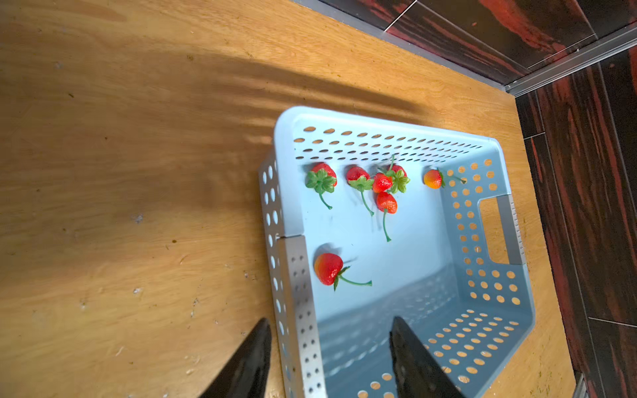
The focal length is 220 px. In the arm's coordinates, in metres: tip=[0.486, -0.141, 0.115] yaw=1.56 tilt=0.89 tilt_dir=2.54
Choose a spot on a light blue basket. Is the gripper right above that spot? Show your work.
Light blue basket: at (296, 275)
Spot straight below the gripper: (302, 316)
Error right in the picture ≈ -0.004 m
Error up in the picture ≈ 0.018 m
Picture right, in the arm's axes = (cos(yaw), sin(yaw)) = (cos(1.56), sin(1.56)) = (0.011, 1.000)
Picture up, in the arm's axes = (-sin(yaw), cos(yaw)) = (-1.000, 0.011)
Move = error right × picture right + error up × picture up = -0.004 × (0.011, 1.000) + 0.018 × (-1.000, 0.011) = (-0.018, -0.004) m
New position = tip + move = (0.486, -0.141) + (-0.018, -0.004) = (0.468, -0.145) m
Length of the move = √((-0.018)² + (-0.004)²) = 0.018 m
Lined up (within 0.02 m)? 0.018 < 0.02, so yes
